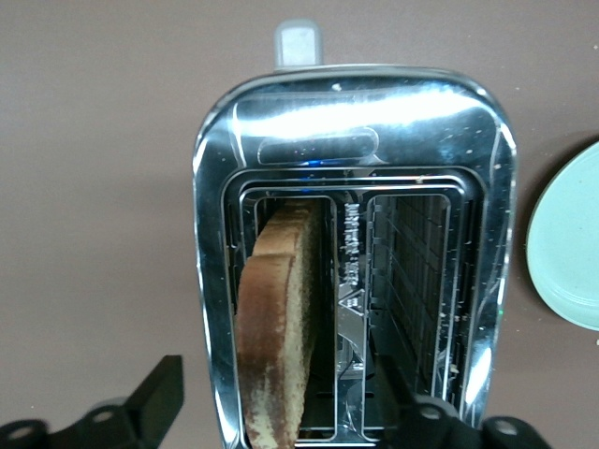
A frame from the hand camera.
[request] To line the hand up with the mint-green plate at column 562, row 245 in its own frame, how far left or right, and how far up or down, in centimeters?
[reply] right: 26.2 cm / up: 3.0 cm
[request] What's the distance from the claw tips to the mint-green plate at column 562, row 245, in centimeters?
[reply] approx. 32.3 cm
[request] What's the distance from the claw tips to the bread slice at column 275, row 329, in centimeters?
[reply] approx. 3.9 cm
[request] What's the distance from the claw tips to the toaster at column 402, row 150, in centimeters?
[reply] approx. 11.0 cm
